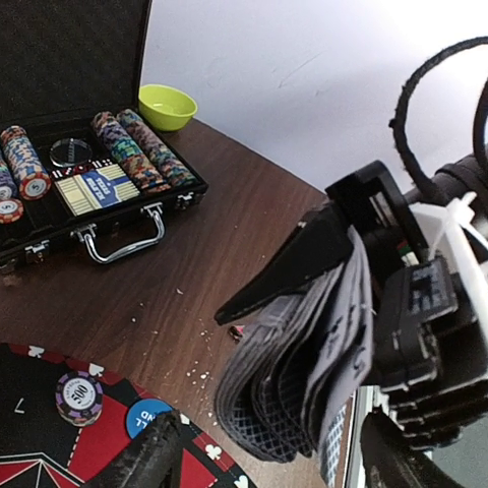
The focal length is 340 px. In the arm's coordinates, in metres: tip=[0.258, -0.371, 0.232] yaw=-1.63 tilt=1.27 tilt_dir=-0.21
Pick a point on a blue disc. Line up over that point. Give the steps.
Blue disc: pixel (144, 411)
Spot straight below the gripper: (272, 428)
Error right in the image ≈ -0.022 m
Error up in the image ≈ 0.065 m
Image right, in the arm's axes = (cos(yaw), sin(yaw)) = (cos(-1.63), sin(-1.63)) = (-0.059, -0.998)
Image up, in the arm's axes = (-sin(yaw), cos(yaw)) = (0.998, -0.059)
Move = error right × image right + error up × image up = -0.022 × (-0.059, -0.998) + 0.065 × (0.998, -0.059) = (0.066, 0.018) m
Target = tip + move = (0.258, -0.371) + (0.066, 0.018) = (0.324, -0.353) m
Length of the move = √(0.066² + 0.018²) = 0.068 m
Lined up before the move (within 0.02 m)? 0.068 ≥ 0.02, so no
